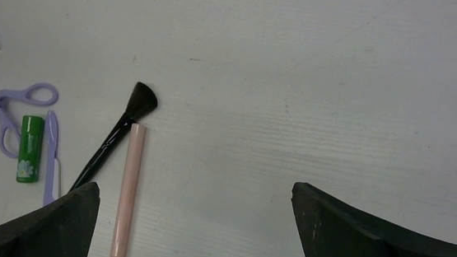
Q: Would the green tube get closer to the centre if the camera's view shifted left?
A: yes
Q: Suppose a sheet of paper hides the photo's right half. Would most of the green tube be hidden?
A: no
